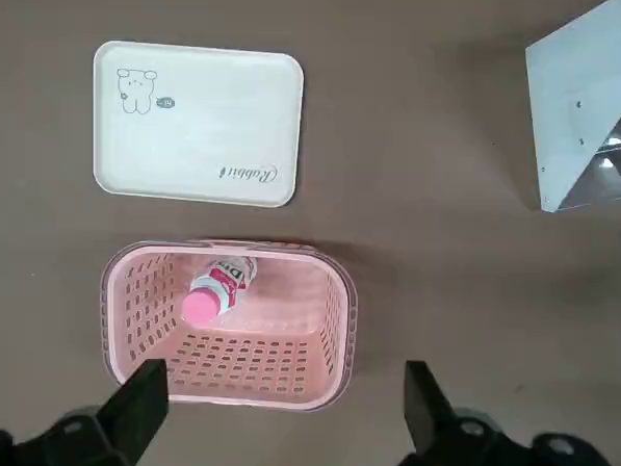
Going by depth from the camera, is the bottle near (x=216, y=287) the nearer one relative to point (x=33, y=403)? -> Yes.
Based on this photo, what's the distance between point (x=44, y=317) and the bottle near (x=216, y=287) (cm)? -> Just about 39.6 centimetres.
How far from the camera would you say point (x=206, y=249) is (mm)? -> The depth is 461 millimetres.
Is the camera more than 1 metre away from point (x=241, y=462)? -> No.
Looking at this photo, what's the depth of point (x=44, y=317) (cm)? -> Around 65.8 centimetres.
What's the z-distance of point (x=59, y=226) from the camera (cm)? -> Close to 63.4 centimetres.
